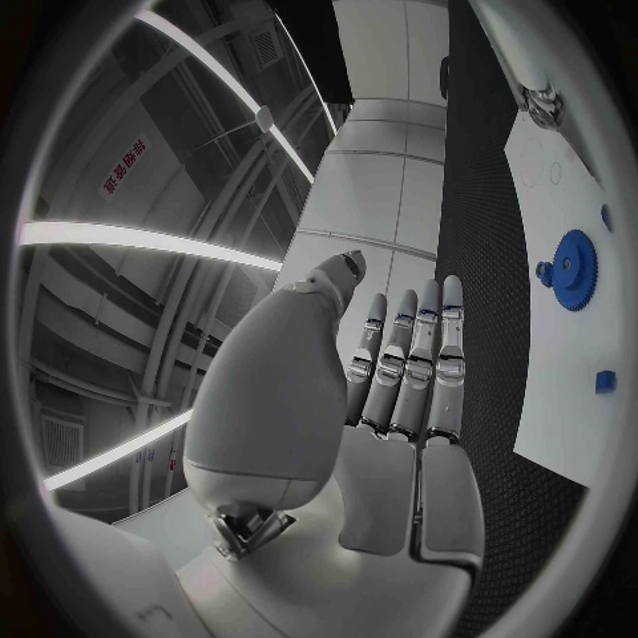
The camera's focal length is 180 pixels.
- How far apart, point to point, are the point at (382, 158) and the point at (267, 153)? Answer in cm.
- 174.4 cm
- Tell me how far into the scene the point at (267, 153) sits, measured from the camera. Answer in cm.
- 218.5 cm
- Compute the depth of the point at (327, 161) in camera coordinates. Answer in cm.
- 167.8 cm
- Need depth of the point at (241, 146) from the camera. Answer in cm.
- 221.0 cm
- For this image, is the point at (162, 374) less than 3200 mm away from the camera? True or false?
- true
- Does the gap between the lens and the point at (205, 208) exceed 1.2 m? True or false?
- true
